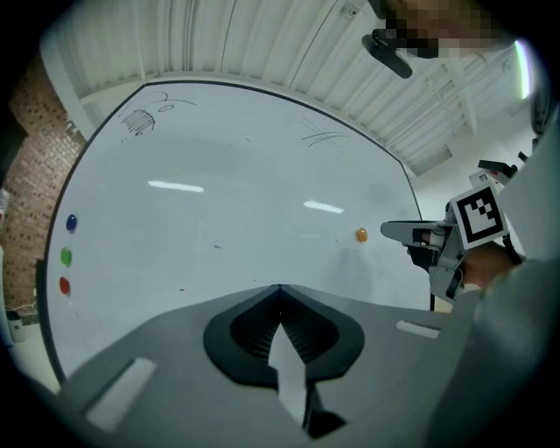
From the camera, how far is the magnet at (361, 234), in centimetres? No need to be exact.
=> 25
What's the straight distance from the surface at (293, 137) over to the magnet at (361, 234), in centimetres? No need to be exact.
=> 26
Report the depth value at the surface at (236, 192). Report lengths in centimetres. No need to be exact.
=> 19
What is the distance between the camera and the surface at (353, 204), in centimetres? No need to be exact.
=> 28
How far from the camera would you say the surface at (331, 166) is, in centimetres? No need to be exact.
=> 29
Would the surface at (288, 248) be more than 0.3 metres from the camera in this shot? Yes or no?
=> no
